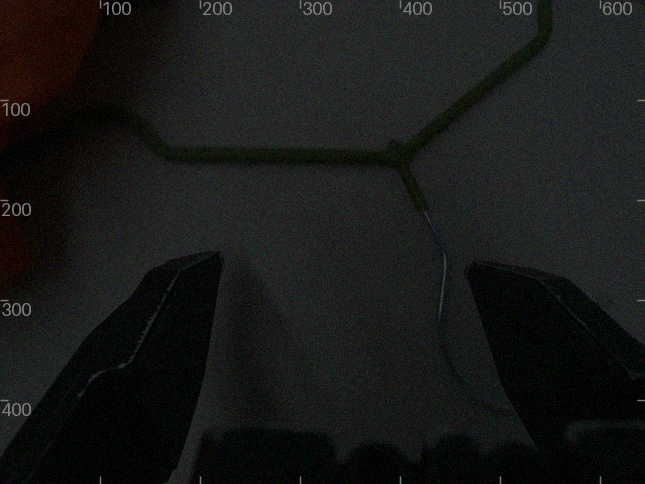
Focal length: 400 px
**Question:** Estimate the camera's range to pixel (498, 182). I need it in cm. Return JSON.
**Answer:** {"value_cm": 12.7}

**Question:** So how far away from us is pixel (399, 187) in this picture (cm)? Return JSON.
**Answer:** {"value_cm": 12.4}

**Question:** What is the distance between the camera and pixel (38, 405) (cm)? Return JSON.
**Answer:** {"value_cm": 5.5}

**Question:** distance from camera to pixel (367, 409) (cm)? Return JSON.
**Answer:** {"value_cm": 10.8}

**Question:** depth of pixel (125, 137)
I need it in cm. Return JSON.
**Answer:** {"value_cm": 11.7}

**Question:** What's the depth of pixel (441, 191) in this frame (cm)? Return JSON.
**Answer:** {"value_cm": 12.4}

